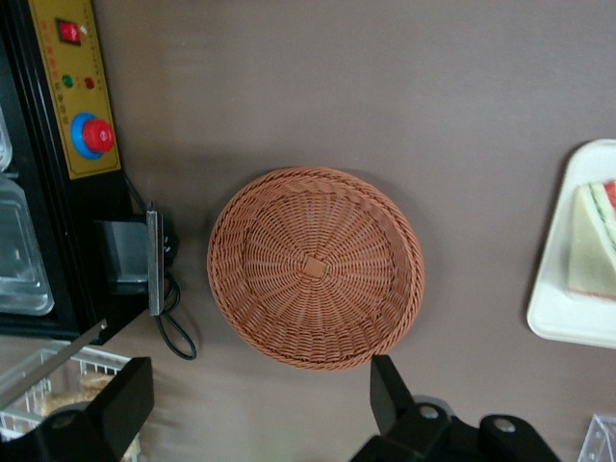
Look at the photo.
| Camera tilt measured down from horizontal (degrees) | 69 |
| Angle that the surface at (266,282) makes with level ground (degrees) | 1 |
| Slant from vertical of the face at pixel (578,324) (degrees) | 89 |
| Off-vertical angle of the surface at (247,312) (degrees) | 36 |
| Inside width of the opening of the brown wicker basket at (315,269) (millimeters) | 272 |
